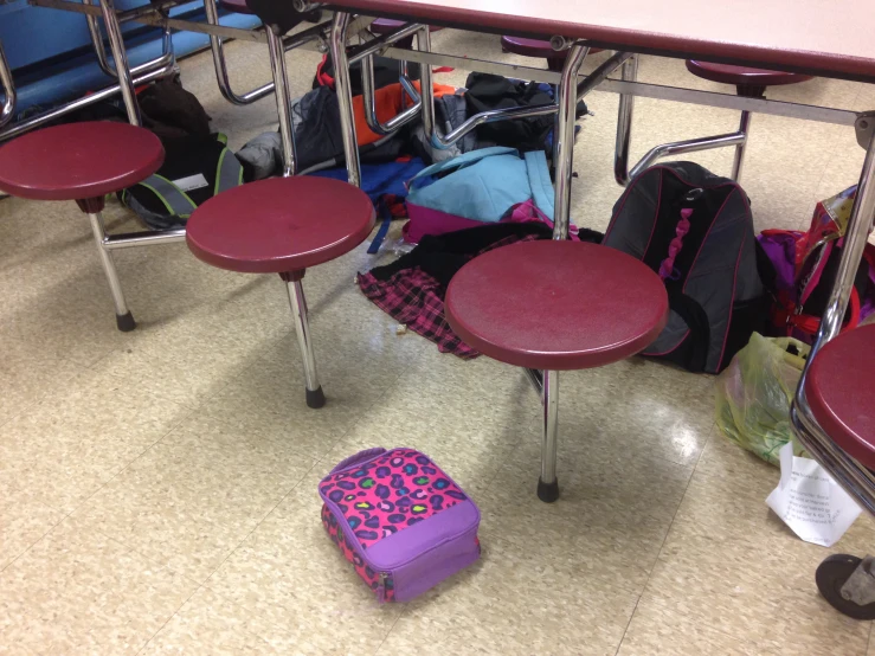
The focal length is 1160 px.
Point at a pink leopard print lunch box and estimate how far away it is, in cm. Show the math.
Pixel: (399, 521)
Edges: (333, 469), (461, 568)
Span in the image = sqrt((461 - 333)^2 + (568 - 469)^2) = 162 px
Actual span: about 27.8 cm
Distance = focal length * actual span / span in the image = 1160 * 27.8 / 162 = 199.1 cm
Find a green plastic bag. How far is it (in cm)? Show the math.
Pixel: (760, 396)
Edges: (752, 452), (770, 338)
Span in the image = sqrt((770 - 752)^2 + (452 - 338)^2) = 115 px
Actual span: about 22.2 cm
Distance = focal length * actual span / span in the image = 1160 * 22.2 / 115 = 223.9 cm
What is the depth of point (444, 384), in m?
2.427
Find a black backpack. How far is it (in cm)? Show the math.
Pixel: (695, 259)
Edges: (664, 165), (728, 361)
Span in the image = sqrt((728 - 664)^2 + (361 - 165)^2) = 206 px
Actual span: about 42.7 cm
Distance = focal length * actual span / span in the image = 1160 * 42.7 / 206 = 240.4 cm
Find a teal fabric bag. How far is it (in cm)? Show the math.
Pixel: (482, 185)
Edges: (407, 195), (548, 177)
Span in the image = sqrt((548 - 407)^2 + (195 - 177)^2) = 142 px
Actual span: about 34.8 cm
Distance = focal length * actual span / span in the image = 1160 * 34.8 / 142 = 284.3 cm
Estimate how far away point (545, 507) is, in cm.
212.7
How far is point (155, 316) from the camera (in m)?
2.678
